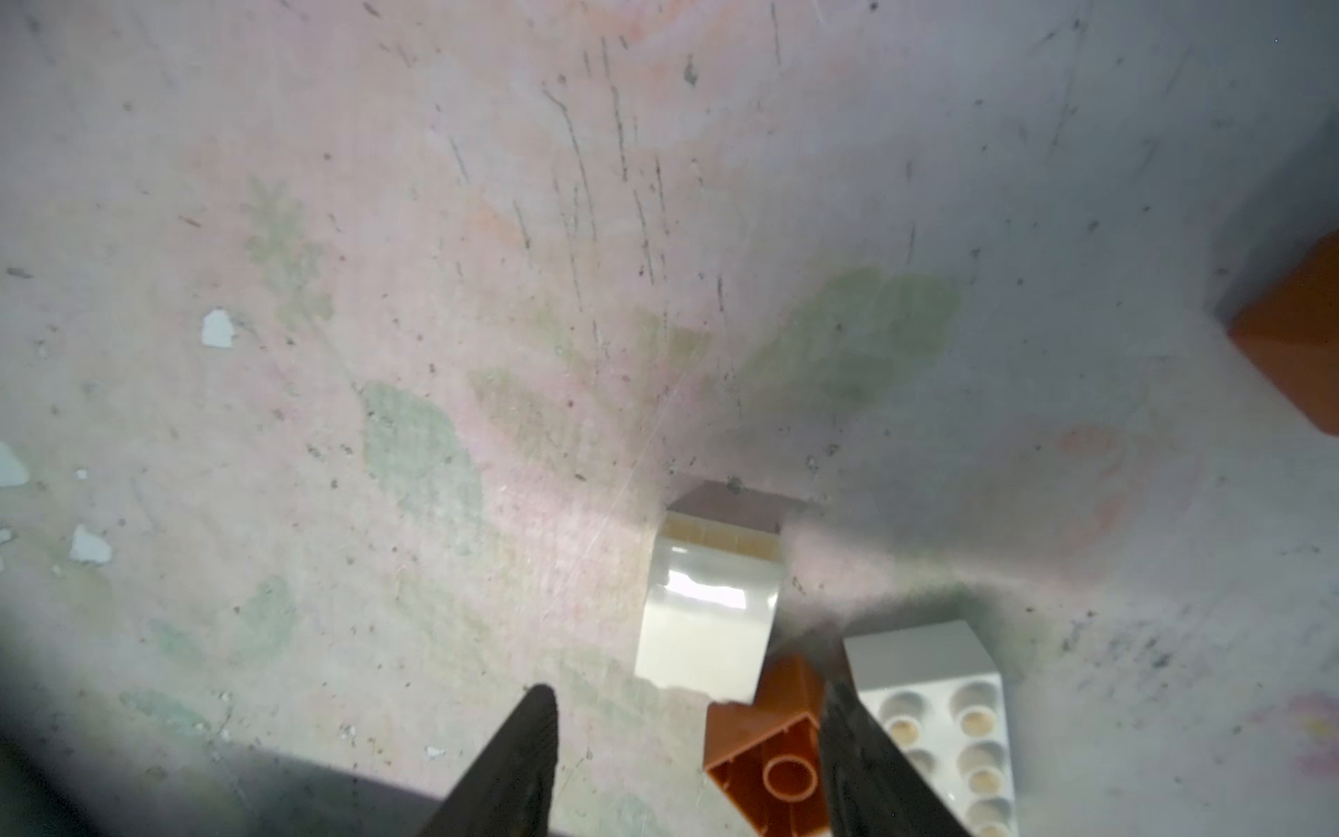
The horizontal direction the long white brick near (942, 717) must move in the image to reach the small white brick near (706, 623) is left.
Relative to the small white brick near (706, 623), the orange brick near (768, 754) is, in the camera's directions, 0.6in right, 1.2in down and 0.0in back.
